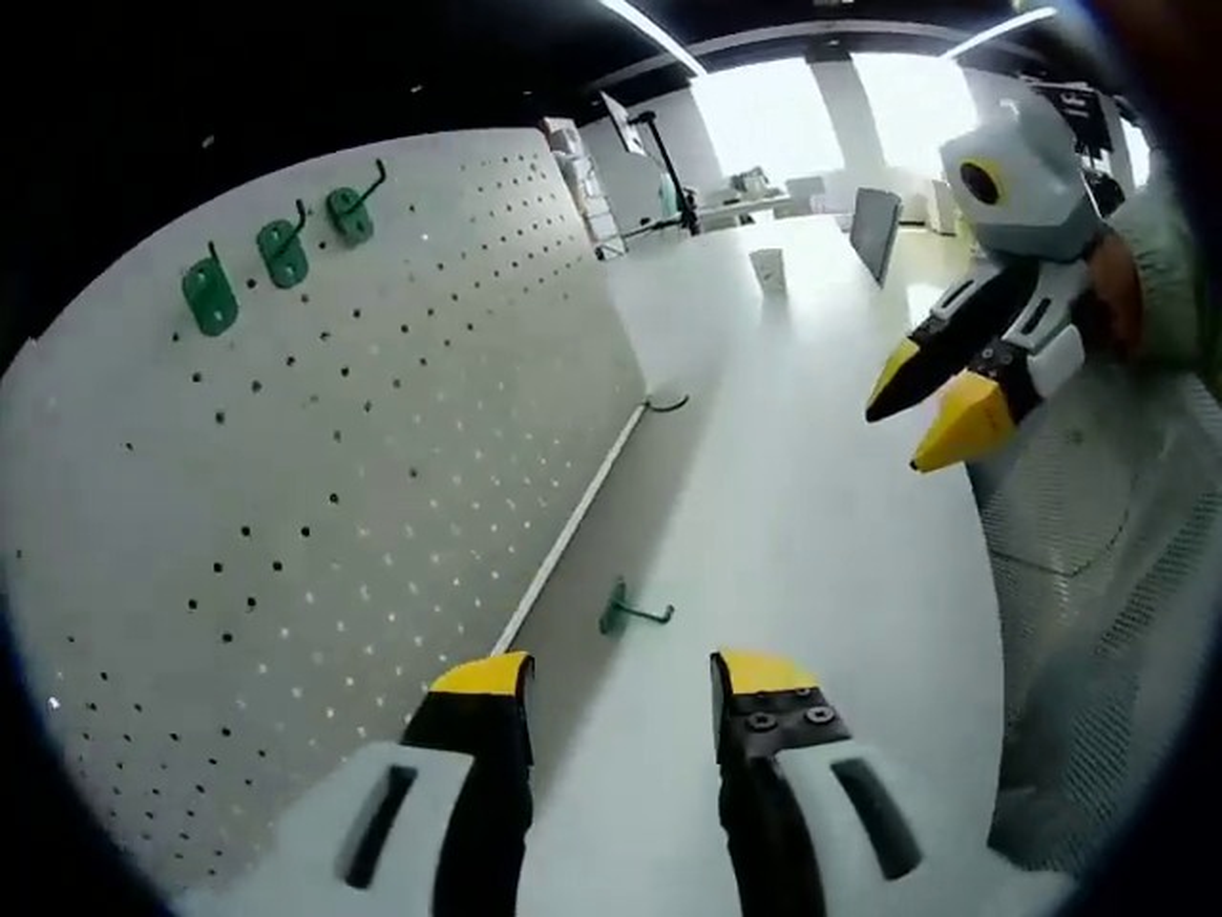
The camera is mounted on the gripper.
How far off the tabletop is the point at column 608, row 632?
0.0 cm
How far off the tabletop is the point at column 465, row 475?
12.4 cm
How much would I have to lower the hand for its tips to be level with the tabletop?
13.5 cm
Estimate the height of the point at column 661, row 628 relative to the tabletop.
0.0 cm
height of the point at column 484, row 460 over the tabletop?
11.9 cm
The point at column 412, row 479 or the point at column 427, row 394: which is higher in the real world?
the point at column 427, row 394
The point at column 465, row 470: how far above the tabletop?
12.6 cm
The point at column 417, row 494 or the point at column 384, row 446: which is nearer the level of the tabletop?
the point at column 417, row 494
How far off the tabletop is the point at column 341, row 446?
19.9 cm
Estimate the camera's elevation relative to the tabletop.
24.2 cm
